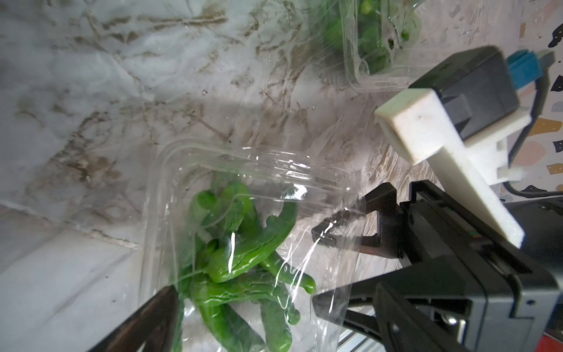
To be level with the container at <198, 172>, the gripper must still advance 3.0 inches.
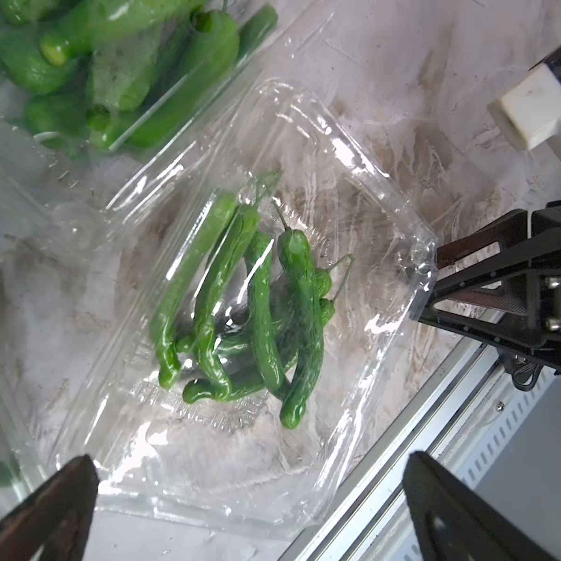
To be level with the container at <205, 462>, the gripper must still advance 2.9 inches.
